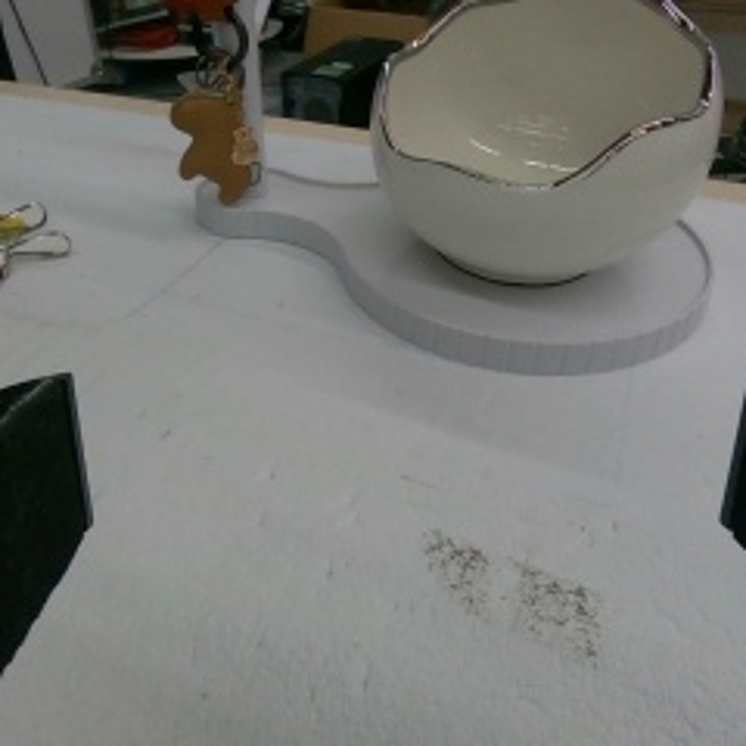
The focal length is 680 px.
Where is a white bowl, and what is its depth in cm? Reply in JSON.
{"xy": [548, 101], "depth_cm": 30.9}
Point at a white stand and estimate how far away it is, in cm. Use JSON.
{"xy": [592, 324], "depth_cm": 26.4}
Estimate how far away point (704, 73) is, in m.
0.241
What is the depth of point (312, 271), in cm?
32.1
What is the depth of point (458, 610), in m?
0.184
